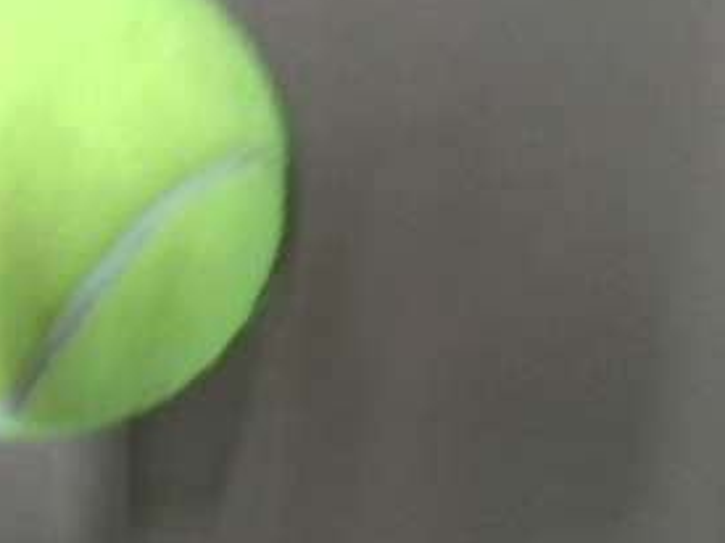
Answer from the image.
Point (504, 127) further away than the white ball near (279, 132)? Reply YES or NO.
not in view
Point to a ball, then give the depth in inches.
(22, 167), 5 inches
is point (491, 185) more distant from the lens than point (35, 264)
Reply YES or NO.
YES
